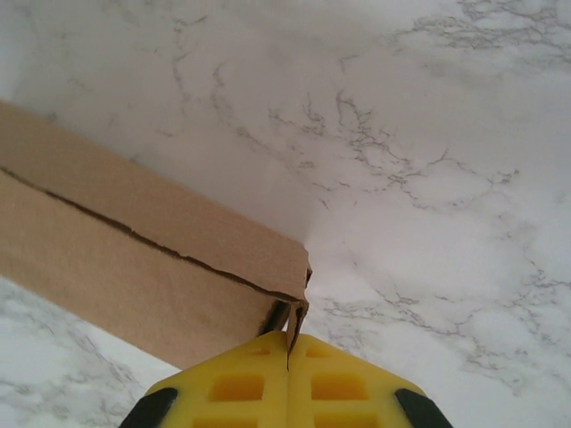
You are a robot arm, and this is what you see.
Q1. What's the z-distance of the spot at x=545, y=218 from the camera (inches)? Roughly is fine.
A1. 10

Q2. distance from the spot at x=265, y=269 to the spot at x=144, y=104 (inches)? Roughly is fine.
A2. 7

Q3. Estimate the real-world distance between the spot at x=378, y=213 and the spot at x=166, y=61. Use inches. Roughly is fine.
A3. 8

Q4. In the actual world, the spot at x=545, y=218 is how far from the spot at x=279, y=232 (inches)? Roughly is fine.
A4. 8

Q5. distance from camera to the spot at x=144, y=104 (inches)? Roughly is fine.
A5. 11

